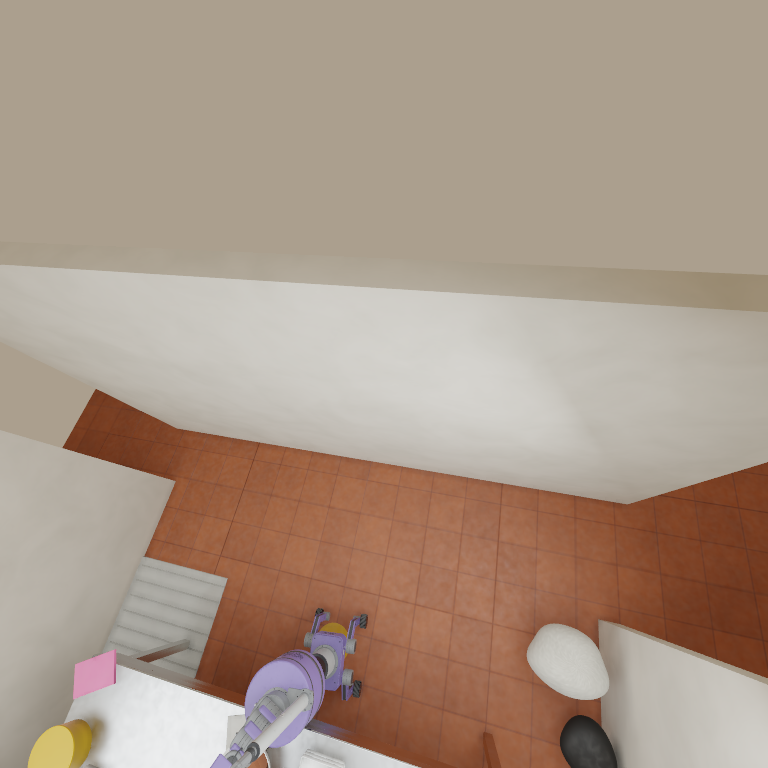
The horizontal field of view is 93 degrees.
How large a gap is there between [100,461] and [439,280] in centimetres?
315.2

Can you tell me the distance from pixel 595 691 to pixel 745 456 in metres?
1.60

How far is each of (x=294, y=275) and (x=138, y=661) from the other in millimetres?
2813

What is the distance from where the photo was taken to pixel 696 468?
6.472 ft

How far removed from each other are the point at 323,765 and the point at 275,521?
180.4cm

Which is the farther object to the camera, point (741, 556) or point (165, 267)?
point (741, 556)

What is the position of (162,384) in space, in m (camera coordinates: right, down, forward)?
(-1.542, 0.003, 2.547)

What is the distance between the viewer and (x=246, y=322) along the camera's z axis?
149.0 centimetres

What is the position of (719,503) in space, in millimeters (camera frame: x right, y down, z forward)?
(2690, 958, 2934)

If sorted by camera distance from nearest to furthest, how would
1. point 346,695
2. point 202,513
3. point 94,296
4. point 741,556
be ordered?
1. point 94,296
2. point 346,695
3. point 741,556
4. point 202,513

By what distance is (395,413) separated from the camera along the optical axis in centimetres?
213.2

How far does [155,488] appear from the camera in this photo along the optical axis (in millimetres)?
3470

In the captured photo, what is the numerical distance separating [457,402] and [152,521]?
3.30 metres

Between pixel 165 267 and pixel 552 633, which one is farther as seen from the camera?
pixel 552 633

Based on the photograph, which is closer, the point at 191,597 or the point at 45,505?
the point at 45,505

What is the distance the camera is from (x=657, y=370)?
122.4 cm

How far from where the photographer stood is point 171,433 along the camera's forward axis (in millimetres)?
3960

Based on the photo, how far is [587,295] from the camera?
100.3cm

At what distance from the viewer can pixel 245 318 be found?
4.794 ft

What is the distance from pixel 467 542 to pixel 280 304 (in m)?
2.63

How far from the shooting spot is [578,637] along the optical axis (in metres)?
2.31

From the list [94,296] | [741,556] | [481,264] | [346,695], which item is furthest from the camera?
[741,556]

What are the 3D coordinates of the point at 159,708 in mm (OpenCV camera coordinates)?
(-1311, 1894, 2136)
